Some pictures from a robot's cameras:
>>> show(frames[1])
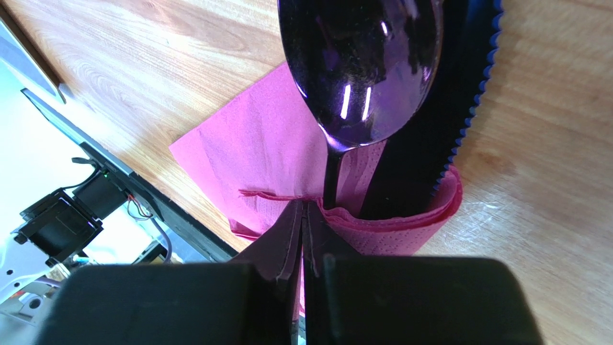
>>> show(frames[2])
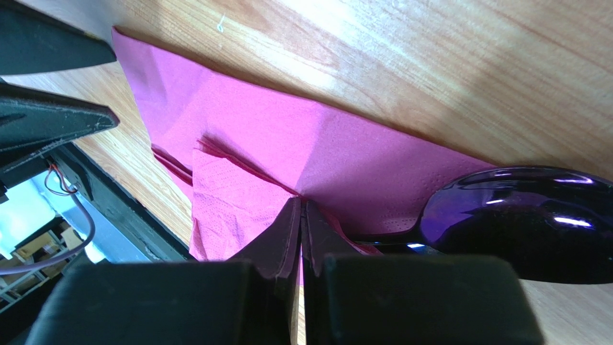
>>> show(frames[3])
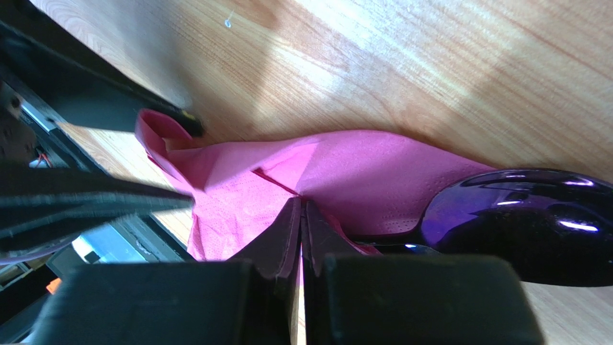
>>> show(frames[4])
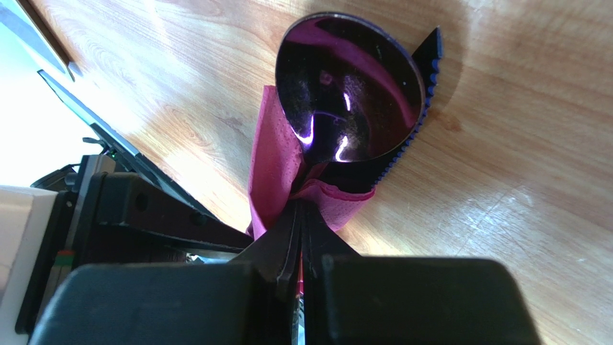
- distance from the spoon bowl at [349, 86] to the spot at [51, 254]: 12 centimeters
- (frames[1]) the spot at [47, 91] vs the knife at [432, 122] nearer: the knife at [432, 122]
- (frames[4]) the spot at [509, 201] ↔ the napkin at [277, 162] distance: 8 centimeters
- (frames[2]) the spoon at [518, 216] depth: 8 centimeters
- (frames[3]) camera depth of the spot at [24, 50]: 11 centimeters
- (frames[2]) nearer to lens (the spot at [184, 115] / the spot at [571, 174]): the spot at [571, 174]
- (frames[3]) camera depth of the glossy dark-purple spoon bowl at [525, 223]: 8 centimeters
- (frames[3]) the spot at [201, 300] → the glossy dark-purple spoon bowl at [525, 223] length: 8 centimeters
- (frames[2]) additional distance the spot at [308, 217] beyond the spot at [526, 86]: 4 centimeters
